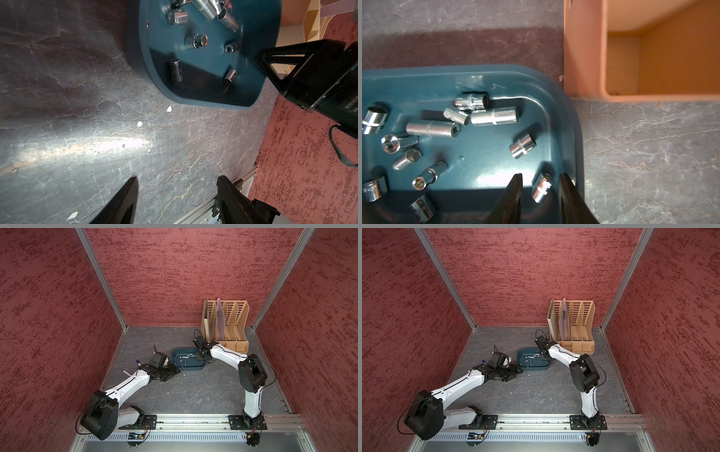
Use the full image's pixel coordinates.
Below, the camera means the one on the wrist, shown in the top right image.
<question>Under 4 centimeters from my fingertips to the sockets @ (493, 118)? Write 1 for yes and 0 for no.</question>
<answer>0</answer>
